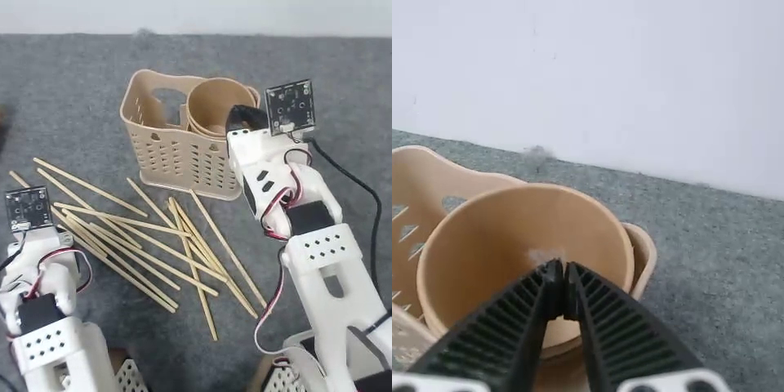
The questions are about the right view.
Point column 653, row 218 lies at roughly 42.4 cm from the camera.
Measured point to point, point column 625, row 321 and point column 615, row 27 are 36.1 cm apart.
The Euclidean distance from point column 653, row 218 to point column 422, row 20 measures 36.3 cm.
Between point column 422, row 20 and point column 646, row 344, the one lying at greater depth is point column 422, row 20.
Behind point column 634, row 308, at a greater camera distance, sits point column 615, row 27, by 28.9 cm.
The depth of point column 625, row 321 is 9.3 cm.
